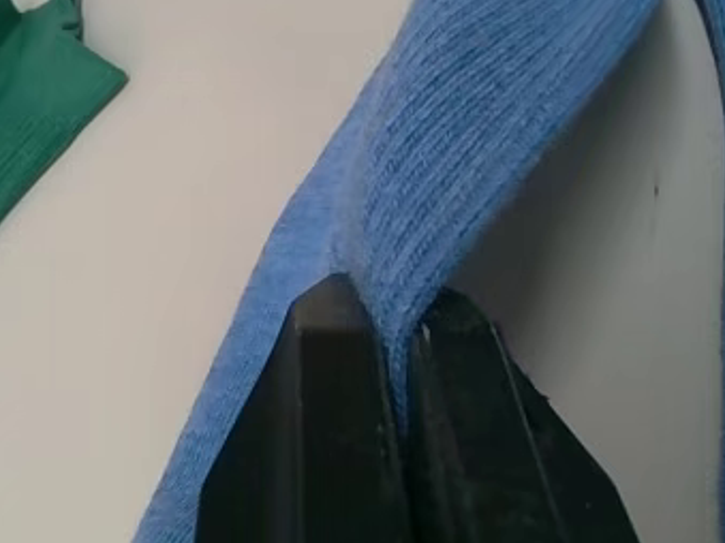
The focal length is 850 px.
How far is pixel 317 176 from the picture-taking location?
0.470ft

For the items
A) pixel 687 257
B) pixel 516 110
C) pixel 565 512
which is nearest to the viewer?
pixel 565 512

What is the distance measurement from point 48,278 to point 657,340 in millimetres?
133

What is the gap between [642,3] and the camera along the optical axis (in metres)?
0.12

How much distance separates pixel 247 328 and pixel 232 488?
2.60 inches

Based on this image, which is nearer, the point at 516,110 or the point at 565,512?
the point at 565,512

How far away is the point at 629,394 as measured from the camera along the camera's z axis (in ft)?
0.38

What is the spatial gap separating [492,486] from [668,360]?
2.42 inches

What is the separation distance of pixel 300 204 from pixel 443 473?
0.269ft

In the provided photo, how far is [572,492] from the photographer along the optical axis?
0.07 metres

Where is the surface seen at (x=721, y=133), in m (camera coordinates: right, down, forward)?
(0.054, -0.021, 0.131)

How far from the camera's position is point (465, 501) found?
2.48 inches

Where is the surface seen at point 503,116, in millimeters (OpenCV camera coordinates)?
(15, -17, 95)

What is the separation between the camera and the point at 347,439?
0.217 feet

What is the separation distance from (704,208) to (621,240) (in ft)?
0.04

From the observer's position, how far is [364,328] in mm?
76

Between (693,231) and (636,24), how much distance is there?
31mm

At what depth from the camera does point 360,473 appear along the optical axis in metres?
0.06

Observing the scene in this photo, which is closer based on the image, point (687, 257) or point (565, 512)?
point (565, 512)

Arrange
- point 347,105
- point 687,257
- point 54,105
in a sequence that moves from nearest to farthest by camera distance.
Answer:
1. point 687,257
2. point 347,105
3. point 54,105

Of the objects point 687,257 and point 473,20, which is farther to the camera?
point 687,257

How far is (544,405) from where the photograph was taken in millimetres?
73

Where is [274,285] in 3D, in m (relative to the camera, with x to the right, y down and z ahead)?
(-0.014, 0.002, 0.133)
